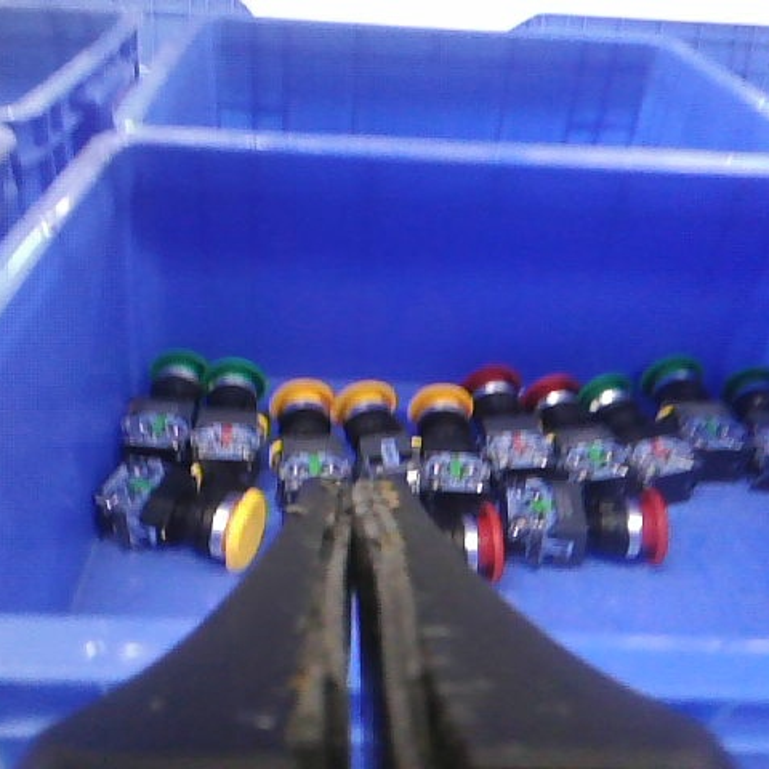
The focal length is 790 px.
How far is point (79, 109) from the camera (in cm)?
52.8
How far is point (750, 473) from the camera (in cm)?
44.7
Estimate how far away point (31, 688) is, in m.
0.17
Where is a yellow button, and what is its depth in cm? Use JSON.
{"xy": [242, 537], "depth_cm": 37.3}
